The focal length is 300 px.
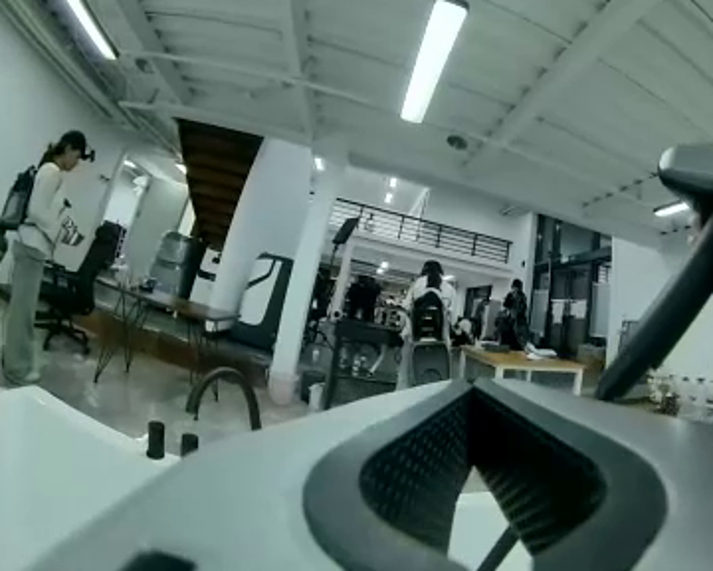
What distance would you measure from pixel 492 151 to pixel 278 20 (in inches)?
88.31

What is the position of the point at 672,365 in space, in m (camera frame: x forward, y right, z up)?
(2.885, 4.553, -1.506)

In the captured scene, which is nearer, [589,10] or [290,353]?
[589,10]

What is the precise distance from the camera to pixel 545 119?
196.4cm

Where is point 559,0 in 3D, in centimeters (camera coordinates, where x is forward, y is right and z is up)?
(93.6, 99.1, 158.8)

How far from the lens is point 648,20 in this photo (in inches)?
28.45

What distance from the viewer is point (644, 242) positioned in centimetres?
323.7

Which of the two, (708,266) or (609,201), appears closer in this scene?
(708,266)

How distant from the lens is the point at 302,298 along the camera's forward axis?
307.1cm

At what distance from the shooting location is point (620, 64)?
110.1 cm

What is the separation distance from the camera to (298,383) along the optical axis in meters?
3.003

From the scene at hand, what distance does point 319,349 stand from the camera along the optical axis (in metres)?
3.361

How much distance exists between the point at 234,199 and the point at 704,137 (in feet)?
18.840

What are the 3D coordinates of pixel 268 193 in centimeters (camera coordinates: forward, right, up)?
(375.1, -112.7, 109.9)

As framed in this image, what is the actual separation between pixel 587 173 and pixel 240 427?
13.212 feet

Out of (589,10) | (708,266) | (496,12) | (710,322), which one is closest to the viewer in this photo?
(708,266)

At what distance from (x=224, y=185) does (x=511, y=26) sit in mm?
4196

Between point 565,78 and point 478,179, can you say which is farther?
point 478,179

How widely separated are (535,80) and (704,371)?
4595 mm

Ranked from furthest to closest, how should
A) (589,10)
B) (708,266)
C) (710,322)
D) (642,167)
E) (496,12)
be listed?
(710,322)
(642,167)
(496,12)
(589,10)
(708,266)

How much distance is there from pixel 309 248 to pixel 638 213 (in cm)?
440.3

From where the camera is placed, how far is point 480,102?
207.5cm

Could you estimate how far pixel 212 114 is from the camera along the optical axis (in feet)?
10.528
